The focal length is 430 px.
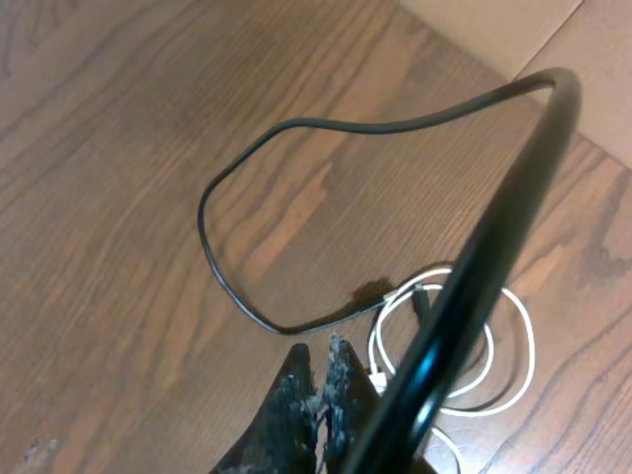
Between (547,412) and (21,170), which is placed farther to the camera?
(21,170)

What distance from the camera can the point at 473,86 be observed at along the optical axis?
37.2 centimetres

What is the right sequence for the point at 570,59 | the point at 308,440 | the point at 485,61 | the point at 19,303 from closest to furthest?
the point at 308,440 → the point at 570,59 → the point at 19,303 → the point at 485,61

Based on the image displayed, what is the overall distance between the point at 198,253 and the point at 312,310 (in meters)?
0.104

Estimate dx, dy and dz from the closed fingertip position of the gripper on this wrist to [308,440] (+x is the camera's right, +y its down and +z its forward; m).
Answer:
(0.000, -0.006, -0.035)

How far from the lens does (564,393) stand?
0.331 m

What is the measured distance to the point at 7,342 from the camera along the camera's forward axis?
33.8cm

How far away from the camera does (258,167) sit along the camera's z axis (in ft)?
1.184

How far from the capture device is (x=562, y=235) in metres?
0.350

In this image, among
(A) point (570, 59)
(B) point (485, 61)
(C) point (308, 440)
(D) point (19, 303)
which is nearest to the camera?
(C) point (308, 440)

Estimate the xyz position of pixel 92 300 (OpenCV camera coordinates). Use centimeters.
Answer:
(-18.1, 5.2, 34.4)

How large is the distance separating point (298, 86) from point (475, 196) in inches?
7.04

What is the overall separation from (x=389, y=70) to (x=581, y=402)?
1.023 feet

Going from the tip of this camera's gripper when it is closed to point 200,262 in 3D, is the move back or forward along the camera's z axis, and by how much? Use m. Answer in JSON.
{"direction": "forward", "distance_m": 0.253}

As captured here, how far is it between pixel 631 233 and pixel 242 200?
322 mm

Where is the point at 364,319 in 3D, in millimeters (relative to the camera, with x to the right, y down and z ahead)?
(38, 65, 340)

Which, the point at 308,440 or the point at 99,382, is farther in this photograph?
the point at 99,382

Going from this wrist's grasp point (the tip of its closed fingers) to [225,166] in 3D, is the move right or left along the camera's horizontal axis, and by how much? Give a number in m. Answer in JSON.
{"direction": "left", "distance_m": 0.075}

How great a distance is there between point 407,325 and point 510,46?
0.790 feet

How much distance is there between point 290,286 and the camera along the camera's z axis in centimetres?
34.5

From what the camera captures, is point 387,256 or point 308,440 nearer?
point 308,440

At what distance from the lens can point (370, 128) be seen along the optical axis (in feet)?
1.200

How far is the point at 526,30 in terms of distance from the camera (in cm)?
32.5

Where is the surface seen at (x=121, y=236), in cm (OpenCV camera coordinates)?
(-16.1, -0.1, 35.2)

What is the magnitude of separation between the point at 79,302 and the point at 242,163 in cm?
17.4

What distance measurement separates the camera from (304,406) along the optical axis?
0.069m

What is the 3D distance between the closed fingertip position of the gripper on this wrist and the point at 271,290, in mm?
252
